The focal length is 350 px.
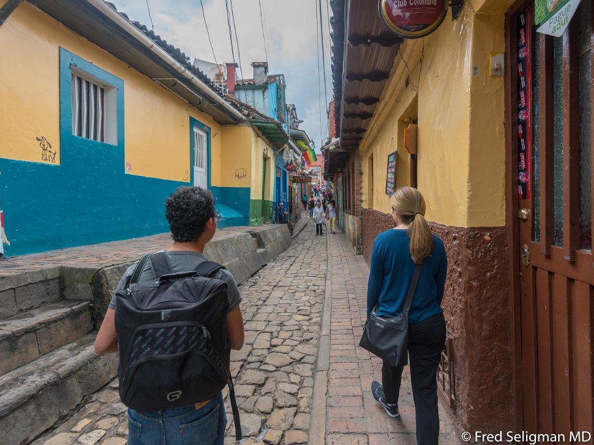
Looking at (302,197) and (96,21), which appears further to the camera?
(302,197)

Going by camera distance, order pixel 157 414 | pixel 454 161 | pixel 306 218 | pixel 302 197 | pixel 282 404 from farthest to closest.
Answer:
pixel 302 197 → pixel 306 218 → pixel 282 404 → pixel 454 161 → pixel 157 414

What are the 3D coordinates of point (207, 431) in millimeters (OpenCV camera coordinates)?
(-390, 912, 1505)

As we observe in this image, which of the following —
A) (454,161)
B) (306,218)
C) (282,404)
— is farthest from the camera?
(306,218)

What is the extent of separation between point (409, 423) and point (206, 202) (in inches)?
92.8

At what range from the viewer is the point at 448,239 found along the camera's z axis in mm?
2652

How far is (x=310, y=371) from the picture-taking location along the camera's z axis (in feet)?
12.0

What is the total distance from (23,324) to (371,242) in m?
6.35

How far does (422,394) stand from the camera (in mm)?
2249

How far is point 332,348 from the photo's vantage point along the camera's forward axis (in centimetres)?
410

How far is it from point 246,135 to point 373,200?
5655 mm

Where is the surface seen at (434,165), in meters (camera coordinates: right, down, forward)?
(1.19, -0.49, 3.03)

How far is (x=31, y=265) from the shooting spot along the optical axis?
3.68m

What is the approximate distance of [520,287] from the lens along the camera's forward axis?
2.26m

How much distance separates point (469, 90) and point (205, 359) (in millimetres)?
2256

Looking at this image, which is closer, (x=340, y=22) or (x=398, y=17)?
(x=398, y=17)

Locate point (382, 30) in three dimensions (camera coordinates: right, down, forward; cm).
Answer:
(84, -189, 342)

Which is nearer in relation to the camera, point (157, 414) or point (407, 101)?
point (157, 414)

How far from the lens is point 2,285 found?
2950mm

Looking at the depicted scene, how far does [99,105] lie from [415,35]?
561 cm

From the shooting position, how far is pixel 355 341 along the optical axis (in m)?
4.29

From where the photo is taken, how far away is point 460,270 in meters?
2.44

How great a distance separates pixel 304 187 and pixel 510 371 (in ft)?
123
